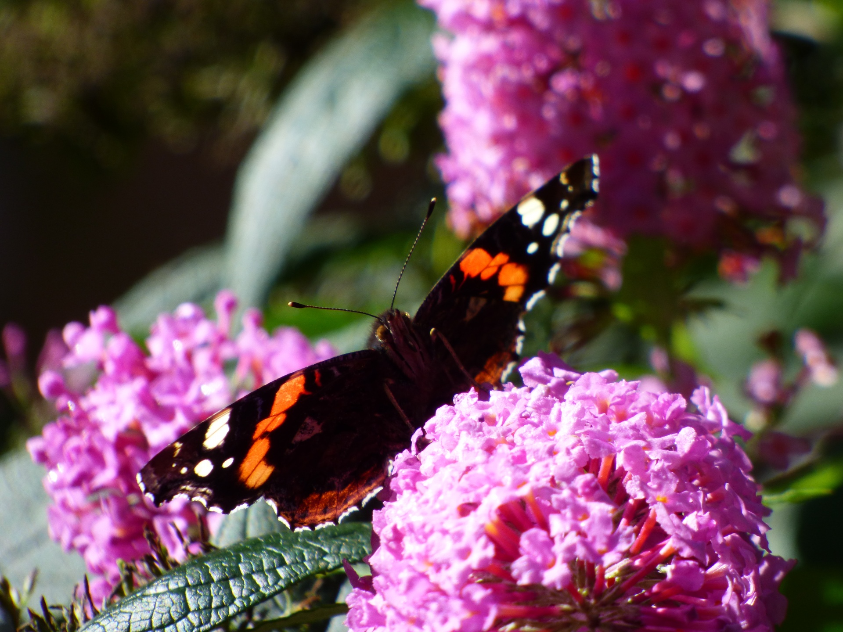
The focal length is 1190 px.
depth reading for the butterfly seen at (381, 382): 0.124 metres.
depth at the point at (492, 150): 0.158 metres.
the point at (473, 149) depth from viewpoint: 0.163 metres.
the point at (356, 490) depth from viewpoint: 0.120 metres.
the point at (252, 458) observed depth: 0.116 metres.
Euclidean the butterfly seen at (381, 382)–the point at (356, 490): 0.012 metres.
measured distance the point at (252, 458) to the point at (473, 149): 0.064 metres.
